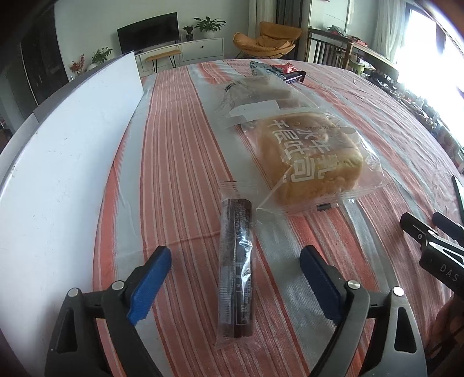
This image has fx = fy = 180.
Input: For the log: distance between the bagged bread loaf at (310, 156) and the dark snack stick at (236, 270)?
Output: about 80 mm
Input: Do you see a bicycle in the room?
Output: No, there is no bicycle in view.
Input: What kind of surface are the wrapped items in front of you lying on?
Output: They are lying on a surface covered with a striped cloth.
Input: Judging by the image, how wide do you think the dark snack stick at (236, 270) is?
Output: about 20 mm
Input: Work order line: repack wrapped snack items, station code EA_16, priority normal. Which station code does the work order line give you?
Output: EA_16
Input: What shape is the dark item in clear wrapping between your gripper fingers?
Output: It is a long, thin stick shape.
